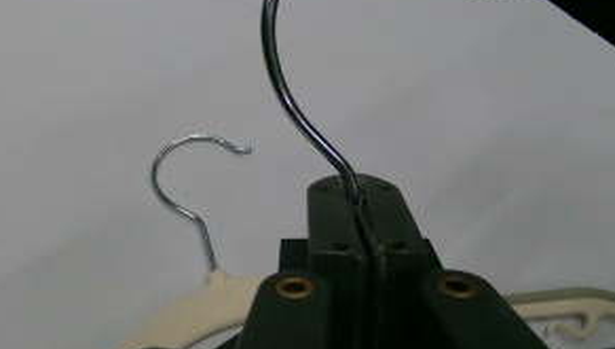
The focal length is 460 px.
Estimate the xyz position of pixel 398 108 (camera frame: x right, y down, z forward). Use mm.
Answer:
(56, -40, 284)

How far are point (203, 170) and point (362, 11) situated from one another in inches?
7.15

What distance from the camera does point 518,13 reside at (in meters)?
0.378

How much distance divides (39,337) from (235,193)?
101 mm

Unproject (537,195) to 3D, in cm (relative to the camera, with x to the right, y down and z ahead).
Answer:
(13.3, 1.2, 26.5)

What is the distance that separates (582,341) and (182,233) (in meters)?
0.196

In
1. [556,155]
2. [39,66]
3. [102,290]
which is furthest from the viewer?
[556,155]

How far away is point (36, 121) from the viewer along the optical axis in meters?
0.224

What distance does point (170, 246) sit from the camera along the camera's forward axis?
0.201 metres

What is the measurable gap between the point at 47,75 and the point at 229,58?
0.099m

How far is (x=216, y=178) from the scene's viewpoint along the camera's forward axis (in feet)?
0.745

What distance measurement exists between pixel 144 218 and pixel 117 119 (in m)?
0.061

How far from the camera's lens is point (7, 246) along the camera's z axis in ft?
0.610

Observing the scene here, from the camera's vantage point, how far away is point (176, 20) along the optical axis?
288mm

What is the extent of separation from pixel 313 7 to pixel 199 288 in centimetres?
21.7

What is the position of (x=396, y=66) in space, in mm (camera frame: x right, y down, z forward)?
(59, -71, 306)

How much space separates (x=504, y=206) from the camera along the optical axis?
25.6cm

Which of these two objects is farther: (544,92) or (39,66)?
(544,92)

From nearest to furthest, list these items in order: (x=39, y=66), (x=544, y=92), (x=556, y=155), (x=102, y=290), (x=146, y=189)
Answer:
(x=102, y=290), (x=146, y=189), (x=39, y=66), (x=556, y=155), (x=544, y=92)

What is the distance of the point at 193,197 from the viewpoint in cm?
21.8

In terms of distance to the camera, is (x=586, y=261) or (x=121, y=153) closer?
(x=121, y=153)

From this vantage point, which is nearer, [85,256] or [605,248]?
[85,256]

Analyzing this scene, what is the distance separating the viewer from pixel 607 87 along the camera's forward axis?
343 mm
